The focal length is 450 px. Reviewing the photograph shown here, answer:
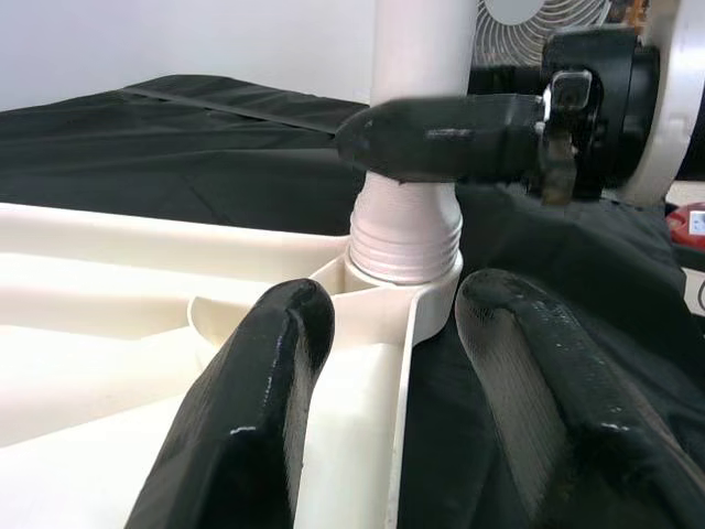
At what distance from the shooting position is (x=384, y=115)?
141 millimetres

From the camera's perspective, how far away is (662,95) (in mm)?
126

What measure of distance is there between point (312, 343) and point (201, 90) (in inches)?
25.69

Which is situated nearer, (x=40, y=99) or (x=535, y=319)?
(x=535, y=319)

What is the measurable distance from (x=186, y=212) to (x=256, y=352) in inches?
11.27

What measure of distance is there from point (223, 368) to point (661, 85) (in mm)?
143

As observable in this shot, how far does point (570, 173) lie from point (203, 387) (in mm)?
122

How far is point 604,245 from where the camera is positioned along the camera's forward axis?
1.021 ft

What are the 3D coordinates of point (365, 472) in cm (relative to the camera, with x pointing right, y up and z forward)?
(0.3, -7.0, 15.0)

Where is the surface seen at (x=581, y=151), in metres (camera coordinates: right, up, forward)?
(0.072, 0.037, 0.138)

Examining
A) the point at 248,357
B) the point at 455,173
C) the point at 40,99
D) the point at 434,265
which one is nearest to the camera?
the point at 248,357

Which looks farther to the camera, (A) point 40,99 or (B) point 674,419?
(A) point 40,99

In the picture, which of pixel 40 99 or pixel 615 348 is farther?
pixel 40 99

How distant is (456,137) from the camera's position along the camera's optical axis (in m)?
0.134

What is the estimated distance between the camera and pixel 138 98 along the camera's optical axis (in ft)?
1.904

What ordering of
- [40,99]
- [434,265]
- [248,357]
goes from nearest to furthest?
[248,357]
[434,265]
[40,99]

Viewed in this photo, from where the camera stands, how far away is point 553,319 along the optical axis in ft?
0.233

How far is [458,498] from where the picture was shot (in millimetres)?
149

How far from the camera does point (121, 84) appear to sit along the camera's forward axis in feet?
1.807

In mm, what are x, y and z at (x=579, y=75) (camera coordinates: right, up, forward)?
(67, 57, 129)

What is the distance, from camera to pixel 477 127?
0.132m

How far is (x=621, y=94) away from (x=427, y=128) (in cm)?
5.9

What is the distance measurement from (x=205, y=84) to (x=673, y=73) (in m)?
0.652
